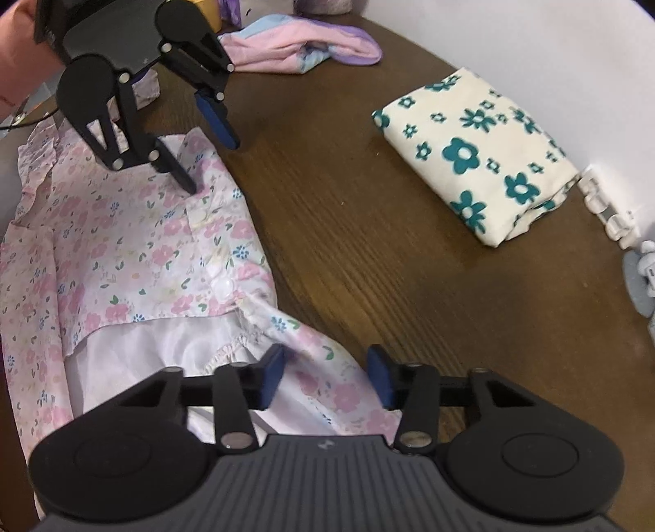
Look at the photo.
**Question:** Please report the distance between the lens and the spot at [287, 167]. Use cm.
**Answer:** Maybe 24.1 centimetres.

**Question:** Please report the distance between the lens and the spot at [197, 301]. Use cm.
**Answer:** Maybe 18.3 centimetres.

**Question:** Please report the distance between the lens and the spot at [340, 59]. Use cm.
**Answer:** Maybe 31.6 centimetres.

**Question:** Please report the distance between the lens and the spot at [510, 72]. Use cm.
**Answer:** Maybe 28.9 centimetres.

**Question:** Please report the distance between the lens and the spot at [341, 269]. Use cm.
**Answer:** Maybe 20.7 centimetres.

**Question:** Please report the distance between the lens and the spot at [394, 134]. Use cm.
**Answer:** Maybe 23.4 centimetres.

